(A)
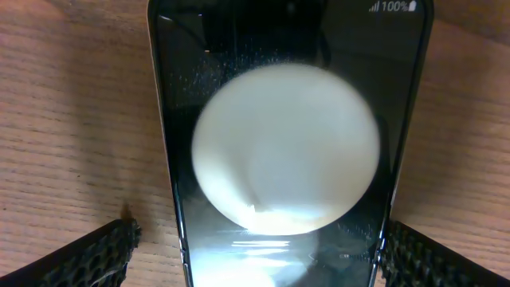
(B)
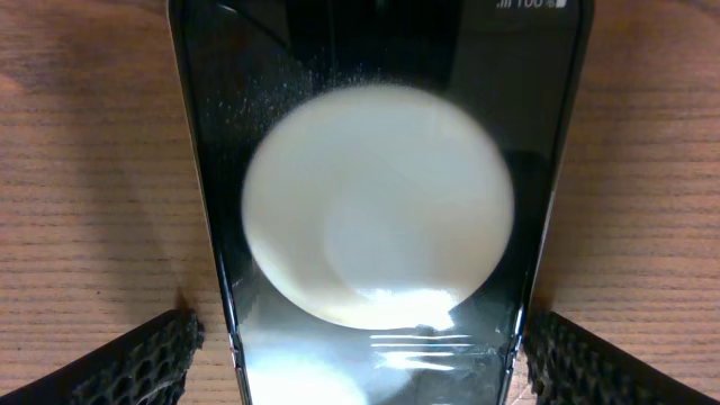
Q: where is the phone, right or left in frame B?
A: right
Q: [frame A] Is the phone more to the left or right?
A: right
